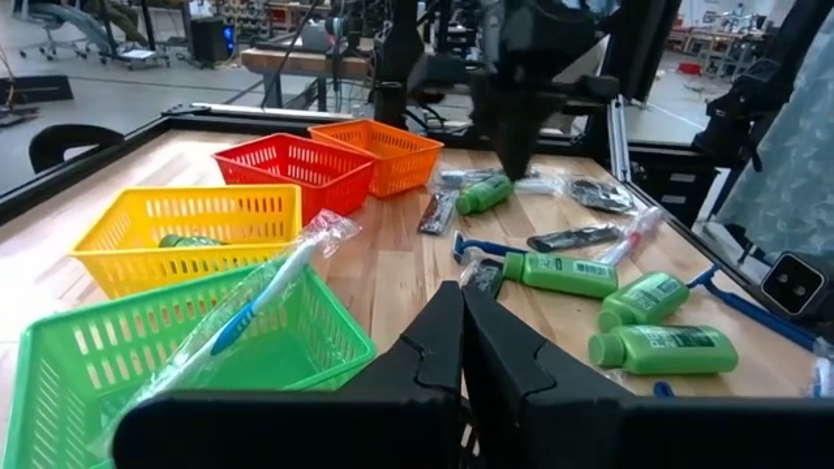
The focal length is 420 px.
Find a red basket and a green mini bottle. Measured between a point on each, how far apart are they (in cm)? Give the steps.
Red basket: pixel (282, 158), depth ≈ 57.6 cm
Green mini bottle: pixel (649, 298), depth ≈ 36.0 cm
Offset across the image ≈ 41.8 cm
Depth offset = 57.6 - 36.0 = 21.6 cm
Distance = sqrt(offset across the image^2 + depth offset^2) = sqrt(41.8^2 + 21.6^2) = 47.1 cm
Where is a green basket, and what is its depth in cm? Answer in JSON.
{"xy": [94, 349], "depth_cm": 24.9}
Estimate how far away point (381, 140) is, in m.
0.664
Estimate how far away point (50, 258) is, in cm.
38.4
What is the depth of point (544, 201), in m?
0.596
